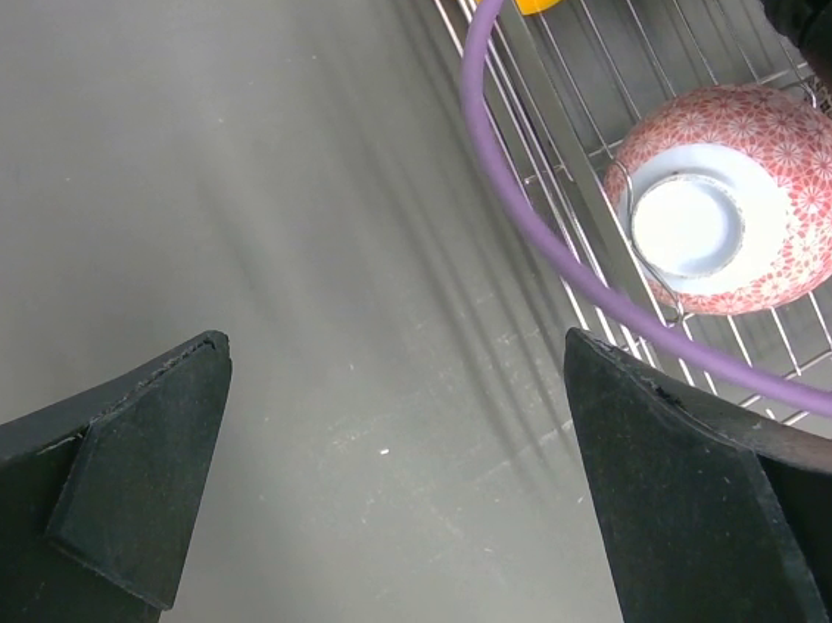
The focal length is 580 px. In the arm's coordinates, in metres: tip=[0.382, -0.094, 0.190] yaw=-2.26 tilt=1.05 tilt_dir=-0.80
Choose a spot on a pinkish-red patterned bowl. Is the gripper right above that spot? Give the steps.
Pinkish-red patterned bowl: at (737, 211)
Spot straight below the gripper: (340, 358)
Error right in the image ~ 0.154 m
Error up in the image ~ 0.058 m
Image right, in the arm's axes = (cos(yaw), sin(yaw)) = (cos(-2.26), sin(-2.26)) = (-0.636, -0.772)
Image up, in the arm's axes = (-sin(yaw), cos(yaw)) = (0.772, -0.636)
Move = error right * image right + error up * image up = 0.154 * (-0.636, -0.772) + 0.058 * (0.772, -0.636) = (-0.053, -0.156) m
Goal = tip + move = (0.382, -0.094) + (-0.053, -0.156) = (0.329, -0.250) m
Distance to move = sqrt((-0.053)**2 + (-0.156)**2) = 0.165 m
Lined up (within 0.02 m)? 0.165 >= 0.02, so no
